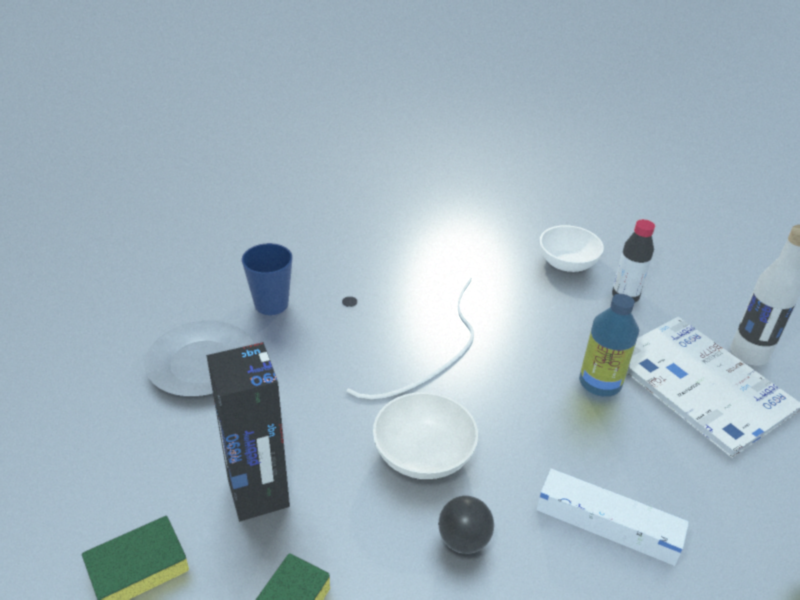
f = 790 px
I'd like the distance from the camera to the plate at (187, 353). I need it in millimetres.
1188
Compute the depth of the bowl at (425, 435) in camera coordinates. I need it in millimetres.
1082
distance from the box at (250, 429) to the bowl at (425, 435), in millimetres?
290
